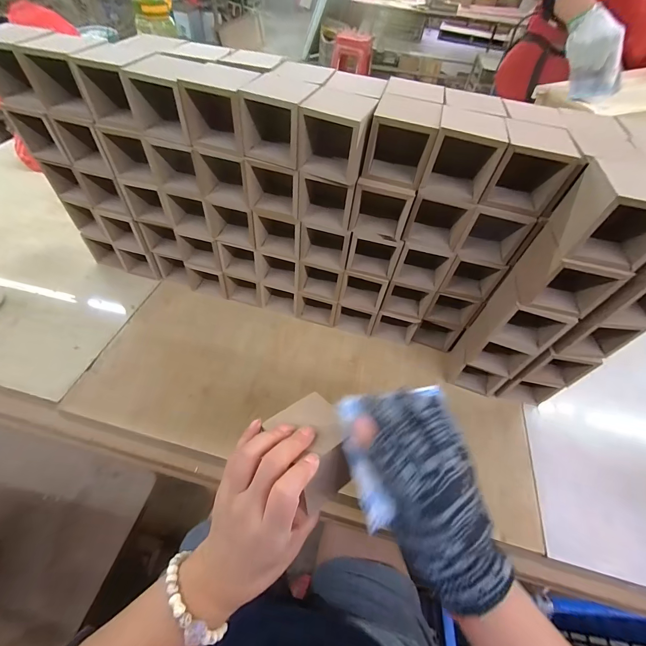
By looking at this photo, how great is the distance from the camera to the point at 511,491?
38.5 centimetres

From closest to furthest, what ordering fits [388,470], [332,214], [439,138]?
[388,470], [439,138], [332,214]

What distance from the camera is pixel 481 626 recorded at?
23.1cm

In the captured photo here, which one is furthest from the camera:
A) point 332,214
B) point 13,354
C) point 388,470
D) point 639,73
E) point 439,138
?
point 639,73

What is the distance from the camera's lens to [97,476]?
1.945 feet

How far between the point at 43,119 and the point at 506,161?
1.651 ft

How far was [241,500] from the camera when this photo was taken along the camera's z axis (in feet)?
0.760

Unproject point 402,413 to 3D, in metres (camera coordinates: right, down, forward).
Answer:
(0.063, 0.072, 0.254)

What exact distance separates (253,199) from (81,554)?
0.633m

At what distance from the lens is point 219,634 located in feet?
0.753

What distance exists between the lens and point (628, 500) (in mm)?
399

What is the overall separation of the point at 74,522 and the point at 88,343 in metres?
0.345

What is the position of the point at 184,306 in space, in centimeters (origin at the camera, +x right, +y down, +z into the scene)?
(-22.1, -2.7, 51.1)

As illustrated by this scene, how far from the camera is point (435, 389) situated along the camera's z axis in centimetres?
30.0

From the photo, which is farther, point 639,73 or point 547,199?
point 639,73

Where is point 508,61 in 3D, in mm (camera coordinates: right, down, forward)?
(569, -801, 982)

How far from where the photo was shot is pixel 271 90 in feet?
1.100

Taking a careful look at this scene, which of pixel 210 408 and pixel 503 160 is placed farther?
pixel 210 408

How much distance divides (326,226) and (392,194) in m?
0.087

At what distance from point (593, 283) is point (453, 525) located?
0.267m

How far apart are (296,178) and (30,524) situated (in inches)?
28.03

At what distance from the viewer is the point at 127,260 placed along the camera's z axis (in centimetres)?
54.5
